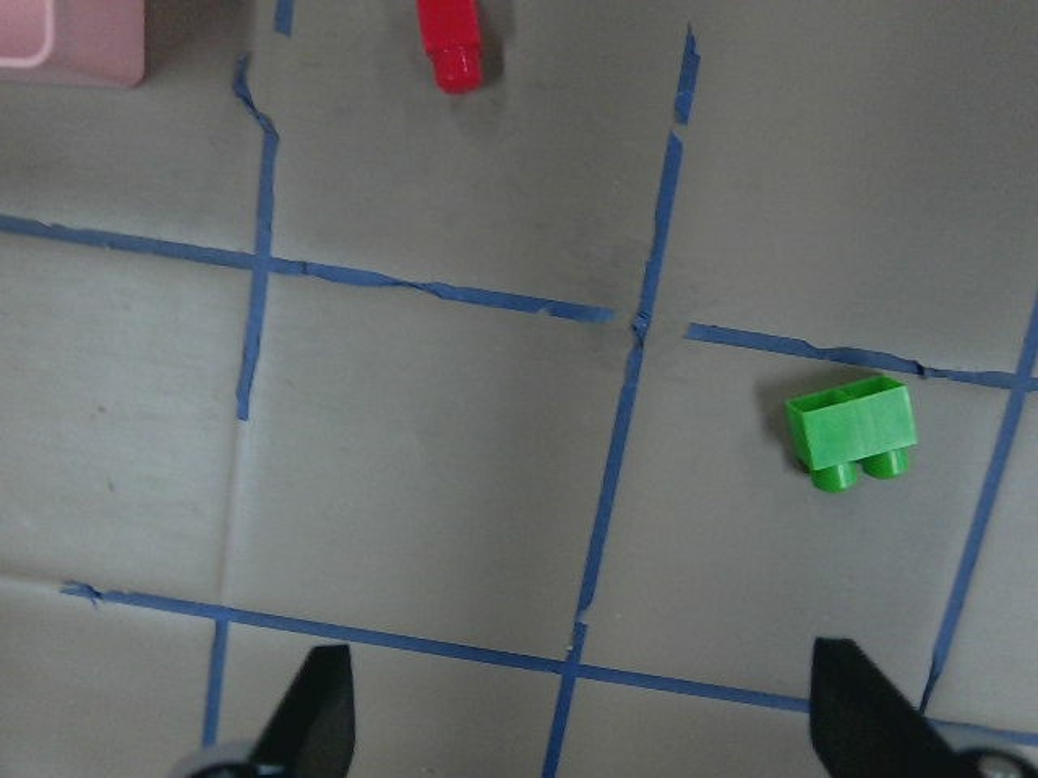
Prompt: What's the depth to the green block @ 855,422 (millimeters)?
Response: 439 mm

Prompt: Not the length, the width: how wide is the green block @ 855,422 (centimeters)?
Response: 6.7 cm

